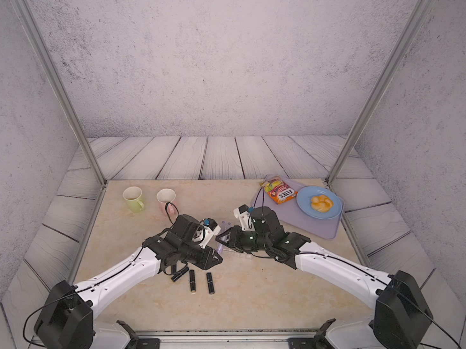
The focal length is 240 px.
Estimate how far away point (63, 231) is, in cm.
93.2
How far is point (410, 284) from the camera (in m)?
0.438
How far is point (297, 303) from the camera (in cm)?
84.4
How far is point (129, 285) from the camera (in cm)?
51.2
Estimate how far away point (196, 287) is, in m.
0.879
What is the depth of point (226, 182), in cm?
123.0
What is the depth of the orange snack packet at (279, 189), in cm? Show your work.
Edge pixels: (269, 178), (289, 200)
Real span ≈ 14.5 cm
Span in the image = sqrt((289 - 269)^2 + (200 - 178)^2) = 30 px
Distance = focal length * real span / span in the image = 240 * 14.5 / 30 = 116.0 cm
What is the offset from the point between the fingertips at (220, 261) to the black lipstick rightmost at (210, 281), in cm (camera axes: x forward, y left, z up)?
10.1, 2.9, -10.2
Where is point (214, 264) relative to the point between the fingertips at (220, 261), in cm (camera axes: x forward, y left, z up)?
-3.8, 2.1, 0.1
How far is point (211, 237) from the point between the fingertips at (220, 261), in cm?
10.6
